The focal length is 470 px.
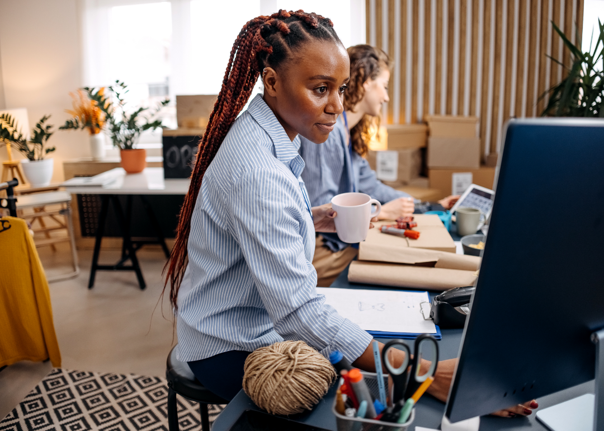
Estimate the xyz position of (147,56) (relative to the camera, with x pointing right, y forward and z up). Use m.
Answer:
(-1.46, 4.46, 1.51)

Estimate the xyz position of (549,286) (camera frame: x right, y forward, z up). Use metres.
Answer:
(0.26, 0.50, -0.08)

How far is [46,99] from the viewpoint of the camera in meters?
4.51

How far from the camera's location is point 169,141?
10.7 ft

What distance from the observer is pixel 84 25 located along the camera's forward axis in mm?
4281

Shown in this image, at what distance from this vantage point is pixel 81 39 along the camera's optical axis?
14.1ft

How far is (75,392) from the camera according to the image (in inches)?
84.6

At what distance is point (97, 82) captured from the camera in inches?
175

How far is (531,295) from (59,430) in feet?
6.55

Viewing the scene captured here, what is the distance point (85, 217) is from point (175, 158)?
58.2 inches

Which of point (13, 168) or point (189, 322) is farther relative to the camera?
point (13, 168)

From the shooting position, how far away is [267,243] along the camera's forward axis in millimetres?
786

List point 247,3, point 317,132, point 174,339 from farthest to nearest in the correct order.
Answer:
1. point 247,3
2. point 174,339
3. point 317,132

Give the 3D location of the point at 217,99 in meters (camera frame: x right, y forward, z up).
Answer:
(-0.19, 1.05, 0.26)

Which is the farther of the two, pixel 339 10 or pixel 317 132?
pixel 339 10

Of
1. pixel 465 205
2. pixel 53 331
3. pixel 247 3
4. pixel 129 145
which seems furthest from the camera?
pixel 247 3

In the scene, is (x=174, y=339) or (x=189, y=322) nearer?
(x=189, y=322)

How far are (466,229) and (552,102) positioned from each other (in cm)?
213

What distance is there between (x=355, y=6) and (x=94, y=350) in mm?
3263

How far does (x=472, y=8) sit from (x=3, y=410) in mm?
4015

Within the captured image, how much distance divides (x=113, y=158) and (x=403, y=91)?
106 inches

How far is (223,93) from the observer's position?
40.7 inches

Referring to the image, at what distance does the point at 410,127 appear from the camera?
139 inches
